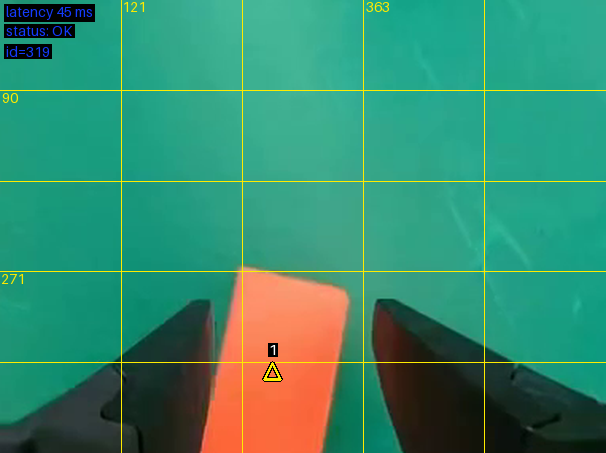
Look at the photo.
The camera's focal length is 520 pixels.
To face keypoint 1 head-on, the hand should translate 0.003 metres left and 0.025 metres down.
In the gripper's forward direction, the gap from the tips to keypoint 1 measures 0.016 metres.
